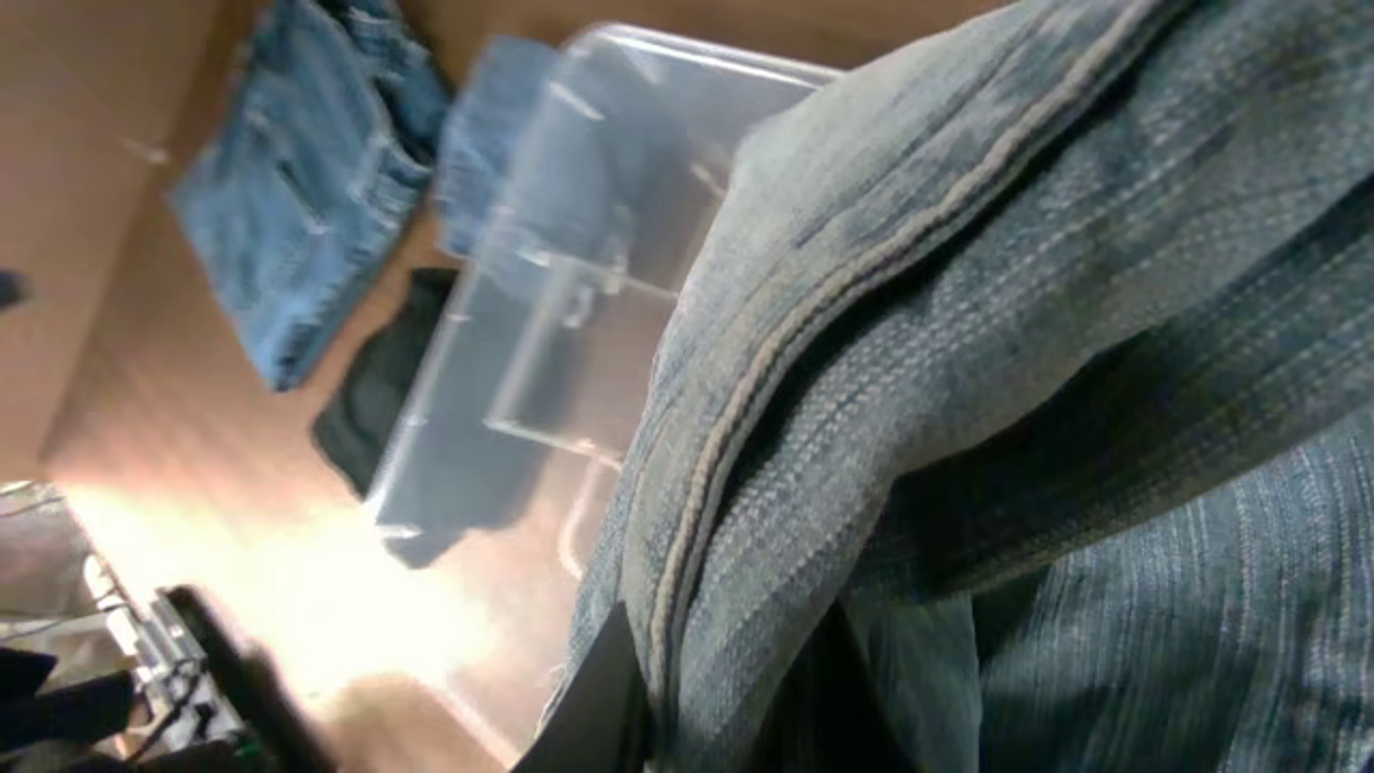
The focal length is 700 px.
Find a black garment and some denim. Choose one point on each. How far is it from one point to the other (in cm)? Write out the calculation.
Black garment: at (355, 421), depth ≈ 46.7 cm
Denim: at (297, 192), depth ≈ 55.3 cm
Offset across the image ≈ 19.9 cm
Depth offset = 55.3 - 46.7 = 8.6 cm
Distance = √(offset across the image² + depth offset²) = √(19.9² + 8.6²) = 21.7 cm
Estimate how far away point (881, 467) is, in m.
0.069
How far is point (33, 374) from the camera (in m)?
0.753
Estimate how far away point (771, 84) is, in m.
0.256
